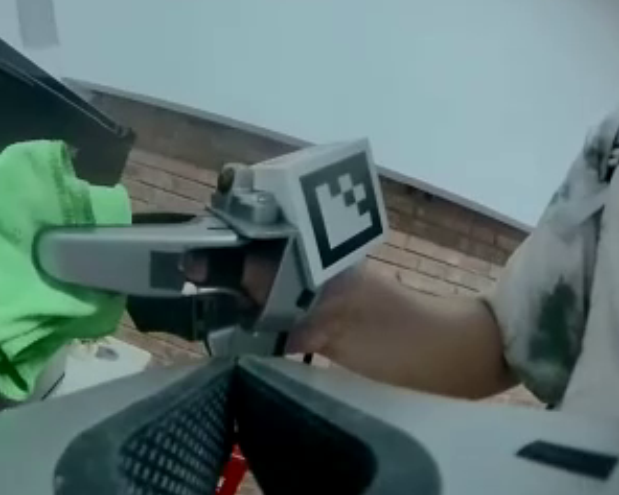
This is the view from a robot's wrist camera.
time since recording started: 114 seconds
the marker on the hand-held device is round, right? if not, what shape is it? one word square
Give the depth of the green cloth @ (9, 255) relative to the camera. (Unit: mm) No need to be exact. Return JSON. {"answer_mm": 108}
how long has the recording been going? 114 seconds
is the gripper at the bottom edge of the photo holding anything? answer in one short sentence no, it doesn't seem to be holding anything.
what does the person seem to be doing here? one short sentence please they seem to be handling a piece of fabric with a hand-held gripper.
